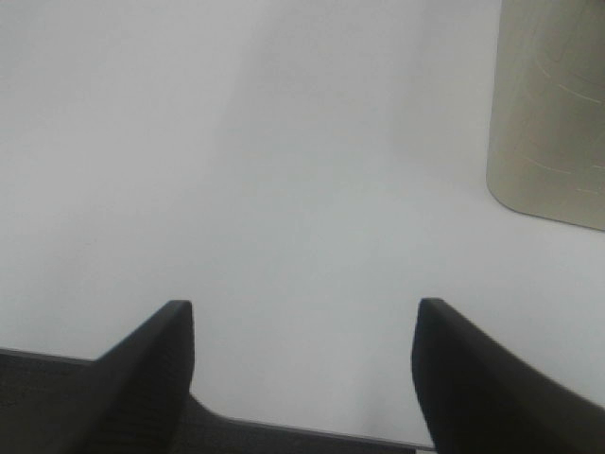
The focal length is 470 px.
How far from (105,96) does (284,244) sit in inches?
9.27

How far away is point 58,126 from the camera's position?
1.418 ft

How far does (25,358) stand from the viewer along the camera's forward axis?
31.9cm

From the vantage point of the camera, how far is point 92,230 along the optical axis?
1.225 ft

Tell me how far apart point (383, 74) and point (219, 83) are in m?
0.163

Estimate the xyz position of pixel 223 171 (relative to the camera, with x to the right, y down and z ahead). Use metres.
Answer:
(-0.068, -0.034, 0.407)

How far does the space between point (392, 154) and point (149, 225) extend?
0.706 ft

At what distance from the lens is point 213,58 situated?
0.487m

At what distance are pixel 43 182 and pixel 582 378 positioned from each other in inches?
17.04

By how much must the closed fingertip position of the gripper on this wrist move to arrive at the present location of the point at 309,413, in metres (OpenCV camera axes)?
(0.004, 0.098, 0.184)

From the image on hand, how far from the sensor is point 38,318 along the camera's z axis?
1.099ft

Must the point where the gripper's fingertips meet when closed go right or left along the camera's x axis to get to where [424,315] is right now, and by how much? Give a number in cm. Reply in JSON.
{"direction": "right", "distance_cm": 2.8}

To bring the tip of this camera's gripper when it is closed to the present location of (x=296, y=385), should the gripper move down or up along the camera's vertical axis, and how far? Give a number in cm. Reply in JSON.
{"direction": "down", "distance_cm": 8.4}

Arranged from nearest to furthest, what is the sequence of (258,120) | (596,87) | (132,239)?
(596,87) < (132,239) < (258,120)

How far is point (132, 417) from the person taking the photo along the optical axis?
0.264 feet

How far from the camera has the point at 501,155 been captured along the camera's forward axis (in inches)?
14.52

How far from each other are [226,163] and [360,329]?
183 millimetres

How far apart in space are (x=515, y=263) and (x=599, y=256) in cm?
6.6

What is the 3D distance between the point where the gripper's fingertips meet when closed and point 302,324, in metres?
0.220

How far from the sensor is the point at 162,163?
41.1 centimetres

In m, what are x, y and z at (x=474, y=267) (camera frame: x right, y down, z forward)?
(0.130, 0.043, 0.362)

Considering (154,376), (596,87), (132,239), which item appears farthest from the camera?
(132,239)

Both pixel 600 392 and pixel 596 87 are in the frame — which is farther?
pixel 600 392

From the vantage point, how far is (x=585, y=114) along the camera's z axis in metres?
0.284

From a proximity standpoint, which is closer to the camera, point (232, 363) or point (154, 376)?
point (154, 376)

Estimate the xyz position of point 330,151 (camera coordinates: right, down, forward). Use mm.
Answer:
(25, -53, 422)

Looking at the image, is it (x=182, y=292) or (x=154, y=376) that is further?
(x=182, y=292)
